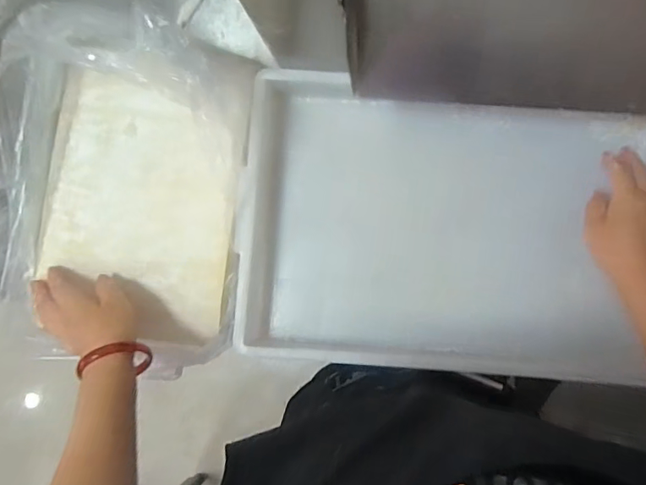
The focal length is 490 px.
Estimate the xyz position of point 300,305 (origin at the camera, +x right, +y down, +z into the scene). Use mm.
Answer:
(-22, 69, 545)

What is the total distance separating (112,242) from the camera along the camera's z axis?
0.56 metres

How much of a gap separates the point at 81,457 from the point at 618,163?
520 mm

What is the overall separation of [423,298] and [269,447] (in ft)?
0.91

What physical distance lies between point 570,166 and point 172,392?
113.9 centimetres

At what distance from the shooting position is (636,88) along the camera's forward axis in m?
0.42

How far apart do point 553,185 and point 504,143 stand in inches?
2.70

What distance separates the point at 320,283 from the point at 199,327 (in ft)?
0.44

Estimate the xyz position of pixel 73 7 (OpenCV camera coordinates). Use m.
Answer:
(-0.221, -0.212, 0.487)

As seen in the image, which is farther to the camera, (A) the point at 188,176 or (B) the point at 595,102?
(A) the point at 188,176

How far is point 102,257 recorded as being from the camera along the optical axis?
1.819ft

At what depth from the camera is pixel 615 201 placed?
0.41 metres

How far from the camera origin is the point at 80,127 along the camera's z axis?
566 millimetres

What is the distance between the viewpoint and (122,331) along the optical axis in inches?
19.68

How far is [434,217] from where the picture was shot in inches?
20.80

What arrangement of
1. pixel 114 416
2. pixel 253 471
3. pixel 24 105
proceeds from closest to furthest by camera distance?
pixel 253 471 → pixel 114 416 → pixel 24 105

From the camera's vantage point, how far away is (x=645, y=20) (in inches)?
15.02

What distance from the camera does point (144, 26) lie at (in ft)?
1.39

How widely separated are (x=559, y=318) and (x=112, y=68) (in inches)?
18.45

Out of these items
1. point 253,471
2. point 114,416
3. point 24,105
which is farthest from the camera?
point 24,105

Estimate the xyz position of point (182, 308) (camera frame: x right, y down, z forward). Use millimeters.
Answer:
(-143, 69, 535)

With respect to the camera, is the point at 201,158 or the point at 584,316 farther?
the point at 201,158

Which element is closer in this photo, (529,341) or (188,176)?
(529,341)
